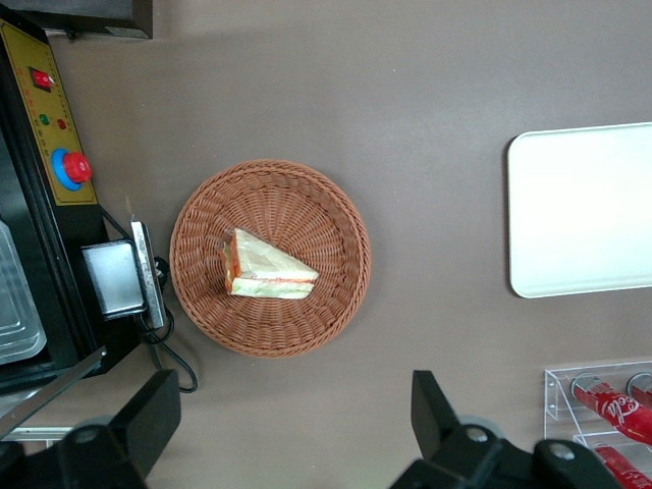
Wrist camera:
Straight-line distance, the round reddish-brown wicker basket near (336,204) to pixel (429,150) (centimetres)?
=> Best guess: 17.5 cm.
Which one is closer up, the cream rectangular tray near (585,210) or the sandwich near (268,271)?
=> The sandwich is closer to the camera.
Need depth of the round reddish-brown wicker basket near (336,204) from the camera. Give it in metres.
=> 0.571 m, roughly.
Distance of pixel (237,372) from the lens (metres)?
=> Somewhere near 0.655 m.
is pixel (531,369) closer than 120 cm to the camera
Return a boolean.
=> true
